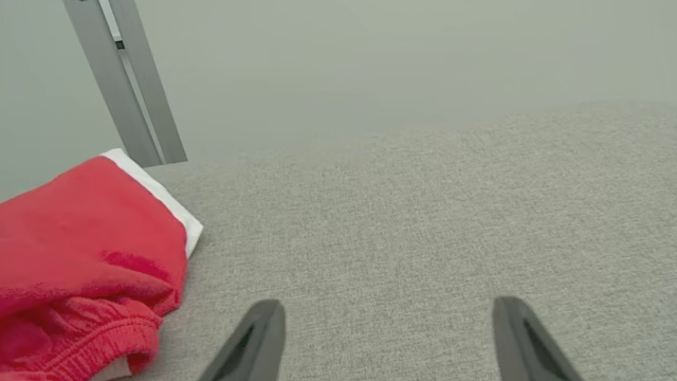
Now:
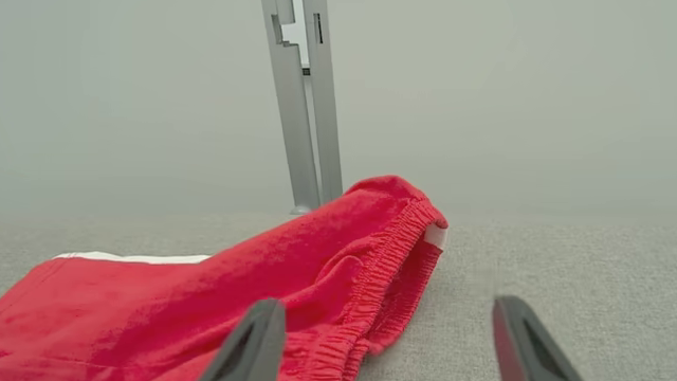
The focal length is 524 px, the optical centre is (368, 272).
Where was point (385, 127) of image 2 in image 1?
[211, 74]
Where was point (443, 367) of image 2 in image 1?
[267, 270]
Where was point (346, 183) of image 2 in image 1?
[185, 140]
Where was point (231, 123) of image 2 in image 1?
[42, 94]
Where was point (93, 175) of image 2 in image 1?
out of view
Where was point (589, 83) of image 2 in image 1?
[401, 2]
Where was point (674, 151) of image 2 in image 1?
[490, 59]
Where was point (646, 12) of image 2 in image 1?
out of view
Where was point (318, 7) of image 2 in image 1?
out of view
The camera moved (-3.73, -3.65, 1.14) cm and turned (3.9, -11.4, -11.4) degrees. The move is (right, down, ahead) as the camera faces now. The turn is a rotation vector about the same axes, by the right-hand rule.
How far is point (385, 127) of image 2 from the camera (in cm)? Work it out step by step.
In image 1: (211, 74)
Lens distortion: small
With the camera's turn undone = (211, 74) rotated by (-3.9, 11.4, 11.4) degrees = (357, 104)
Disparity in x = 357 - 385 = -28 px
Pixels from centre = 357 - 368 = -11 px
Depth = (focal length * move right - pixels from centre * move ahead) / disparity = (524 * (-3.73) - (-11) * 1.14) / (-28) = (-1954.52 - (-12.54)) / (-28) = -1941.98 / (-28) = 69.4 cm
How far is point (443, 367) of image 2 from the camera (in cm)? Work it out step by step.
In image 1: (267, 270)
Lens distortion: small
With the camera's turn undone = (267, 270) rotated by (-3.9, 11.4, 11.4) degrees = (371, 296)
Disparity in x = 371 - 443 = -72 px
Pixels from centre = 371 - 368 = 3 px
Depth = (focal length * move right - pixels from centre * move ahead) / disparity = (524 * (-3.73) - 3 * 1.14) / (-72) = (-1954.52 - 3.42) / (-72) = -1957.94 / (-72) = 27.2 cm
